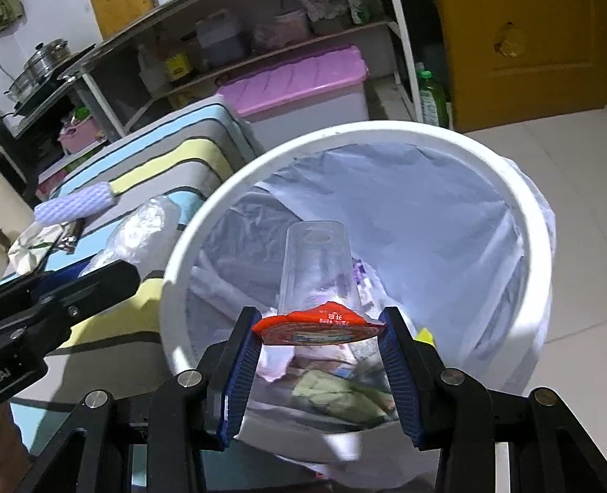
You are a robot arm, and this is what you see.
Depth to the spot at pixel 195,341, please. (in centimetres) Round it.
around 19 centimetres
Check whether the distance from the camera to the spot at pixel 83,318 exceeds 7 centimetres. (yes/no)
yes
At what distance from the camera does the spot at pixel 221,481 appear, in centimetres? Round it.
around 18 centimetres
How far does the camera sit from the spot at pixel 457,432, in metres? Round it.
around 0.06 metres
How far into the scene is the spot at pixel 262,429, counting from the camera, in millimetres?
around 126 millimetres
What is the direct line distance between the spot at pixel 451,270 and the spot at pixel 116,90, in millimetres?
around 1258 millimetres
